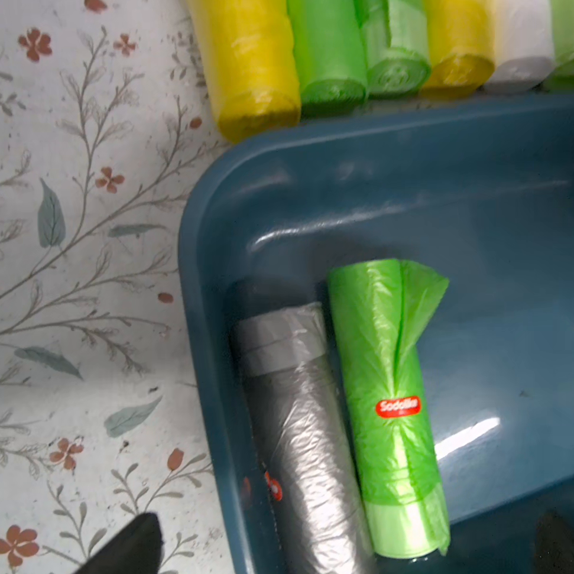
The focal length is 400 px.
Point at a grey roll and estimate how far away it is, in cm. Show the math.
Location: (283, 345)
Edge pixels: (268, 475), (351, 457)
Apparent size = sqrt((351 - 268)**2 + (475 - 457)**2) = 85 px
Physical size ~ 4.2 cm
Depth = focal length * physical size / apparent size = 400 * 4.2 / 85 = 19.8 cm
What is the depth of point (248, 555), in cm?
15.5
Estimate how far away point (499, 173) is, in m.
0.265
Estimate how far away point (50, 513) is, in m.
0.205
